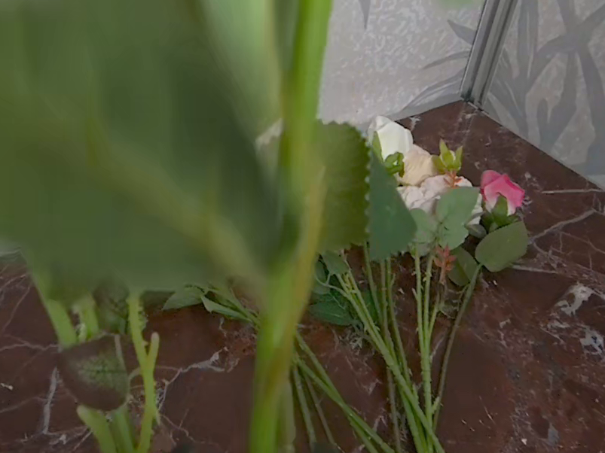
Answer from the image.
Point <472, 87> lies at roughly 870 millimetres from the camera.
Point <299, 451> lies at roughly 415 millimetres from the camera.
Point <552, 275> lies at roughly 581 millimetres from the camera.
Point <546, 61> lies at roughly 778 millimetres from the camera.
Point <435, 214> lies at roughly 547 millimetres from the camera.
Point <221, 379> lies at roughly 450 millimetres from the camera.
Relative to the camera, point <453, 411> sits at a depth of 456 millimetres.
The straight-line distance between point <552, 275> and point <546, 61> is 354 millimetres.
